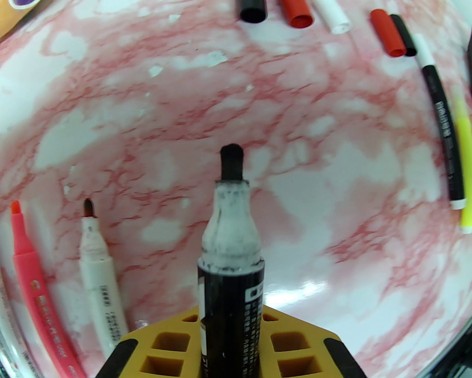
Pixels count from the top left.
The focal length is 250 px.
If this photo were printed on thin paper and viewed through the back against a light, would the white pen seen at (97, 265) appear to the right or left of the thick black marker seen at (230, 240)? Right.
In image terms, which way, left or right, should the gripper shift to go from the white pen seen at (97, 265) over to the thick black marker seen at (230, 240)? Right.
